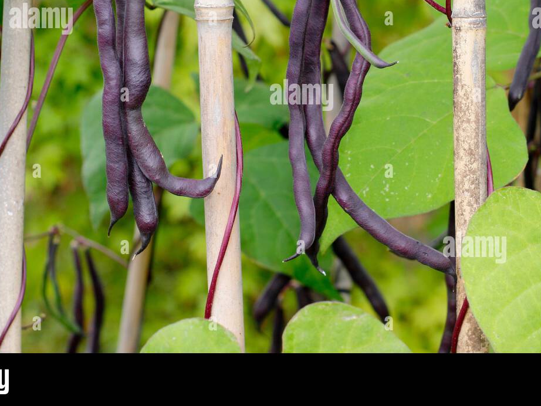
Input: Is the gap between the camera and the green leaf seen at [416, 134] smaller than 0.3 m?
1. Yes
2. No
Output: 2
Input: Could you estimate how far the curved purple bean pod seen at [110, 72] is from the camera?
1. 0.446 m
2. 0.242 m
Output: 1
Input: Which is farther out, the vertical bamboo cane seen at [10, 163] or the surface at [498, 38]?
1. the surface at [498, 38]
2. the vertical bamboo cane seen at [10, 163]
Output: 1
Input: how far is the surface at [332, 192] from the vertical bamboo cane seen at [10, 163] in real life
1. 0.159 m
2. 0.249 m
Output: 1
